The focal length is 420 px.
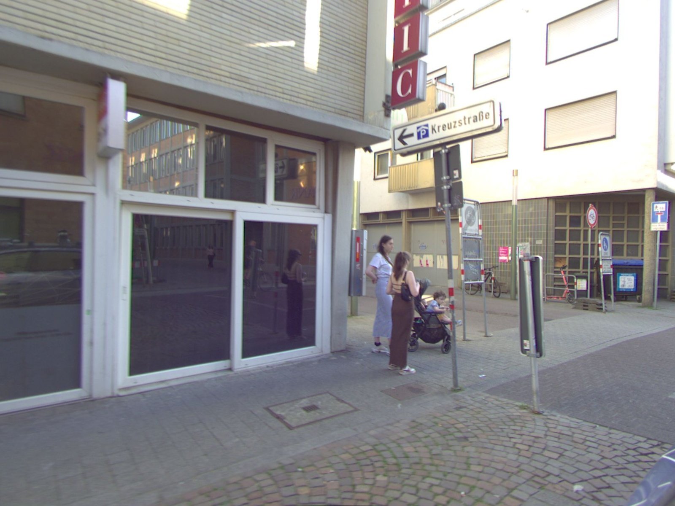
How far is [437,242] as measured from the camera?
20.4 metres

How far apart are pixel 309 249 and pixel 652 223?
1420 centimetres

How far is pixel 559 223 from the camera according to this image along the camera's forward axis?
51.3 feet

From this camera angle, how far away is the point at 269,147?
566 centimetres

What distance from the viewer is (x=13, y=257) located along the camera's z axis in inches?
154

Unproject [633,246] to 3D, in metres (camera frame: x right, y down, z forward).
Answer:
(10.83, -0.23, 15.30)

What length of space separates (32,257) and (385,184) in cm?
1968

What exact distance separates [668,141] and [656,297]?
211 inches

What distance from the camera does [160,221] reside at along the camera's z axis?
15.6 ft

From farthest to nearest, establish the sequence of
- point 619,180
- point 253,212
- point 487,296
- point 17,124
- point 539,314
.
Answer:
point 619,180 > point 539,314 > point 487,296 > point 253,212 > point 17,124

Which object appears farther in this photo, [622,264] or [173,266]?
[622,264]

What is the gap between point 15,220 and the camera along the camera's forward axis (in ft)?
12.7

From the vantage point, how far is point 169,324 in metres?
8.44

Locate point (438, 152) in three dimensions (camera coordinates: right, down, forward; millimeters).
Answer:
(1259, -1208, 5236)

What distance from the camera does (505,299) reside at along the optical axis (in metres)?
14.1

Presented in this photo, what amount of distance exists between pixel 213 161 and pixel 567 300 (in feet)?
42.7

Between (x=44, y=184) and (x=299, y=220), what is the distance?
9.69ft

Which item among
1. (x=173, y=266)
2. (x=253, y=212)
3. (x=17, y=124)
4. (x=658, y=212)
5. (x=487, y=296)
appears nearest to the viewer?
(x=17, y=124)

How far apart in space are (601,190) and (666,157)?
1943 mm

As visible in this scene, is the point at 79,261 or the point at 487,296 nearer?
the point at 79,261

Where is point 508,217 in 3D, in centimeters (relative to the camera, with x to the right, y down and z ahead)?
(692, -139, 1690)

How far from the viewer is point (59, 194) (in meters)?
4.09

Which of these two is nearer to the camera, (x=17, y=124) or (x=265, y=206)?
(x=17, y=124)
